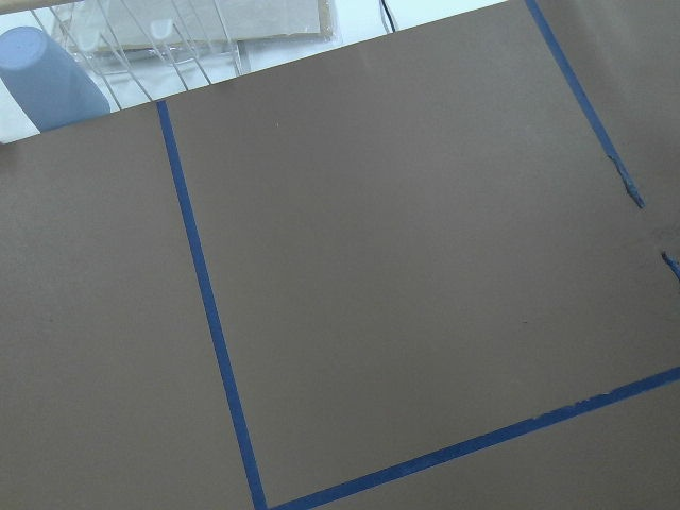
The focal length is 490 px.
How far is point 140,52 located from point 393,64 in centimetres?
30.9

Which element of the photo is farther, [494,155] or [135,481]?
[494,155]

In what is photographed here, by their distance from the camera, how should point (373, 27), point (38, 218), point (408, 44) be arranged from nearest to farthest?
1. point (38, 218)
2. point (408, 44)
3. point (373, 27)

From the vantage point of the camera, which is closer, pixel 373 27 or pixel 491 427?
pixel 491 427

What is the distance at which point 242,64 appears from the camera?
600mm

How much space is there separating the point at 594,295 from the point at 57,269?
48.4 cm

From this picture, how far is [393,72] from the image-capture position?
0.503 metres

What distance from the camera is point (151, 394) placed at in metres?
0.420

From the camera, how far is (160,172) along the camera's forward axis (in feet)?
1.564

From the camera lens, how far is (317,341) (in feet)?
1.409

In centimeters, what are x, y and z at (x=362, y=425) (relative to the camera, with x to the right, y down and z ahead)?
(1.8, 13.9, 41.0)

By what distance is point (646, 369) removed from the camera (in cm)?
41.8

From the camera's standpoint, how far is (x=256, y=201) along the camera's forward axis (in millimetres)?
467

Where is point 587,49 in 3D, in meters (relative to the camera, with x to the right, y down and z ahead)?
(0.253, -0.215, 0.507)

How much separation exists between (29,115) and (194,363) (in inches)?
12.16

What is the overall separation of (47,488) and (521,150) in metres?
0.511

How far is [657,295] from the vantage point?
0.435m

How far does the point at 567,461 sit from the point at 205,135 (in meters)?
0.436

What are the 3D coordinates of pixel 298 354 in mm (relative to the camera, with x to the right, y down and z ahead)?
(-37, 83, 427)

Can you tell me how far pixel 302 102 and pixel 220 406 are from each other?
0.298 m

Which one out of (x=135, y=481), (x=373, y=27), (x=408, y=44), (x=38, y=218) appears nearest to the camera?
(x=135, y=481)

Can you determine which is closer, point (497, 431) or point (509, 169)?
point (497, 431)

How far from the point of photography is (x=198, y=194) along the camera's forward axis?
470 mm
